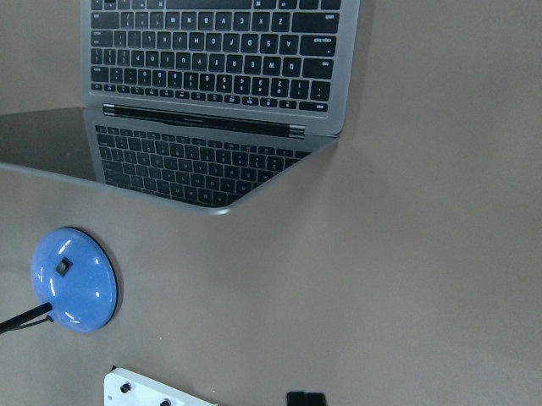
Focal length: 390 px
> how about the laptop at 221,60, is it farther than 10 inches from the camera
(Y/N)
Y
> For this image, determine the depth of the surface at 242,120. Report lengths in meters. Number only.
0.376
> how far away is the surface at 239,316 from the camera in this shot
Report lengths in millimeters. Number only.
427
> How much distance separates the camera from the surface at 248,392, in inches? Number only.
17.3
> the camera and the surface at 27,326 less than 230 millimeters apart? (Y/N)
N
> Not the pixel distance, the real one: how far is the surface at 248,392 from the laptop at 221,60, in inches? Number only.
14.0
